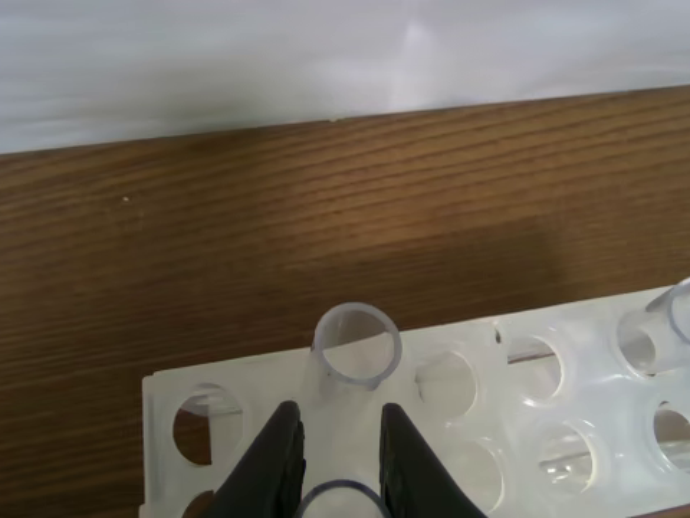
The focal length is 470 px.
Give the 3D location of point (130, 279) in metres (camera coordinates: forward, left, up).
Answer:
(0.223, 0.104, -0.010)

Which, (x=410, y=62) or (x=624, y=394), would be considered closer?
(x=624, y=394)

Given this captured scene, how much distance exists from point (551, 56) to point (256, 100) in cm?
16.5

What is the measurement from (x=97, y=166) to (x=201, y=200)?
61 mm

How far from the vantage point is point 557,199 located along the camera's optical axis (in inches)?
10.20

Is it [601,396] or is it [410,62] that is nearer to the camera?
[601,396]

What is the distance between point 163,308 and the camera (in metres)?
0.22

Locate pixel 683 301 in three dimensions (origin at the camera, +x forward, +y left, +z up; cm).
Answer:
(14.0, -10.2, -1.3)

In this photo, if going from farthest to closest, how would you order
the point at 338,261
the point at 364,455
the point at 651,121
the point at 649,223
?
the point at 651,121, the point at 649,223, the point at 338,261, the point at 364,455

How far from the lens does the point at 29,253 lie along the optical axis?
225 millimetres

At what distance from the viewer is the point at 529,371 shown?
13.3 cm

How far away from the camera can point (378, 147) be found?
264 mm

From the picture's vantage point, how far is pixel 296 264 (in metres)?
0.23

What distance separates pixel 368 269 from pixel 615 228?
0.14 metres

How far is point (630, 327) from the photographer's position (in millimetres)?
140

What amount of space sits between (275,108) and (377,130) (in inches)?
2.32

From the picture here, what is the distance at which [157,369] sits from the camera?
207 mm

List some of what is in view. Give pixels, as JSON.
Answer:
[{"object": "tube", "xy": [338, 500]}]
